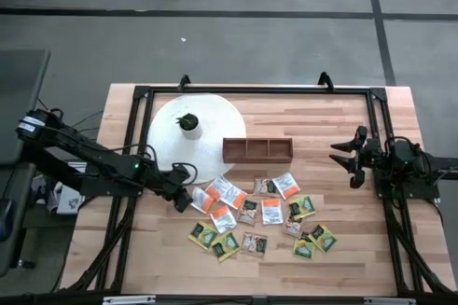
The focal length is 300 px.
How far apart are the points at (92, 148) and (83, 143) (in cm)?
2.6
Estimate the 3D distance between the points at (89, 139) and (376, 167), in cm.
78.8
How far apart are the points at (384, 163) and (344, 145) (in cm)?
12.3
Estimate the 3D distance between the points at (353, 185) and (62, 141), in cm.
76.5
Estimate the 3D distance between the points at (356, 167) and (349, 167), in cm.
2.8
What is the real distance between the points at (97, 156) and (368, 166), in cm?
74.9
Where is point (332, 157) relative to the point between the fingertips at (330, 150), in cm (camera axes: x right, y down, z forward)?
0.3, 1.9, -1.1
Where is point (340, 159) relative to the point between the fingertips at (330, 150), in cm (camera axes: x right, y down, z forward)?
2.2, 2.7, -2.0
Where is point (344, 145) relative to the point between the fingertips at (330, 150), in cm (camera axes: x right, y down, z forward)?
4.1, -1.7, -0.4
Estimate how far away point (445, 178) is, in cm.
91.8
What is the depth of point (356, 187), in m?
0.855
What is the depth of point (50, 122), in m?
0.736
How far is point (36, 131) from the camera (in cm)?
71.0
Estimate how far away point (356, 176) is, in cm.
82.3
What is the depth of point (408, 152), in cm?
78.3
